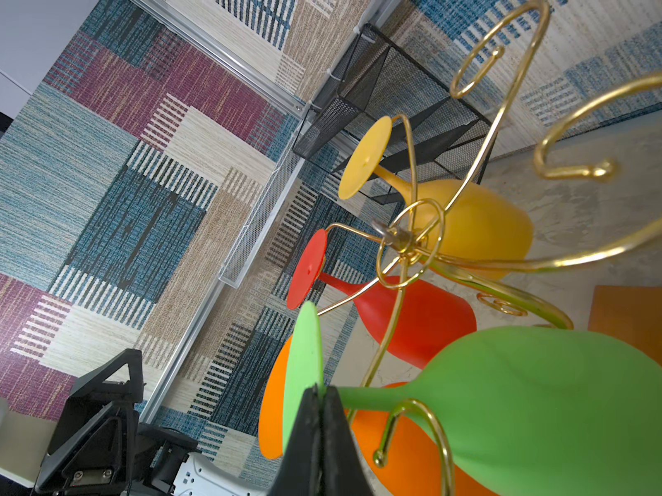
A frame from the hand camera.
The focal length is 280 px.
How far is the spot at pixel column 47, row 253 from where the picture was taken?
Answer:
0.61 m
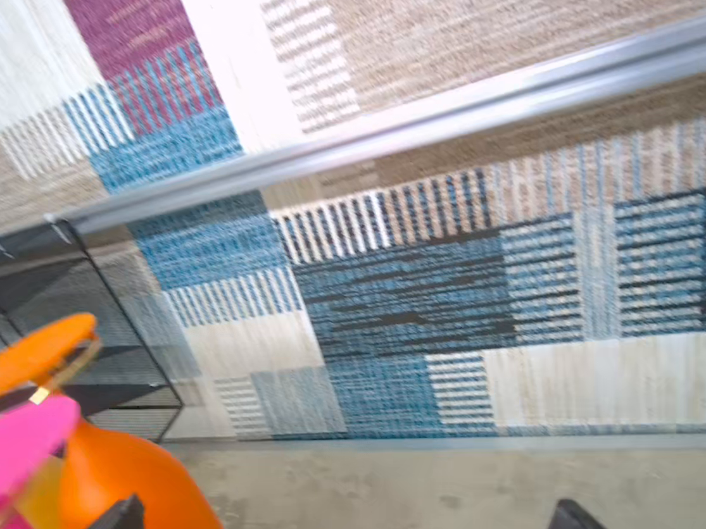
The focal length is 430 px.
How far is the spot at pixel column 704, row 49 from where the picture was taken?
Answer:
0.28 m
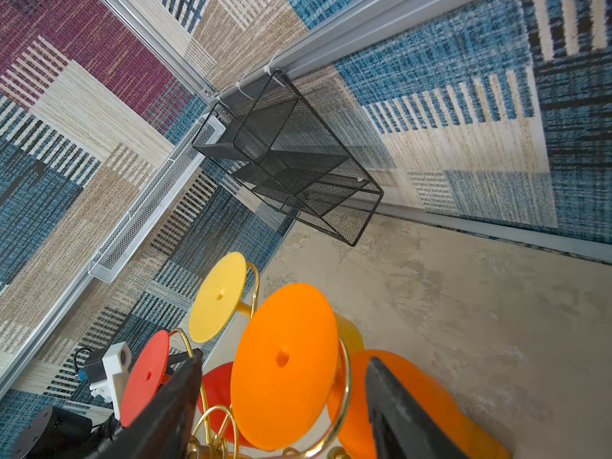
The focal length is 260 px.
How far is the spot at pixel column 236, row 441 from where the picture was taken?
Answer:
0.16 m
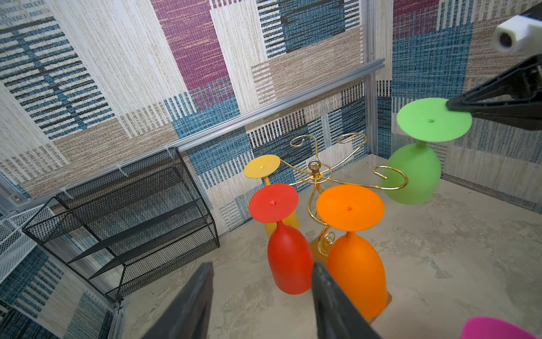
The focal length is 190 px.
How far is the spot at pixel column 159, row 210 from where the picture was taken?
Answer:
0.65 m
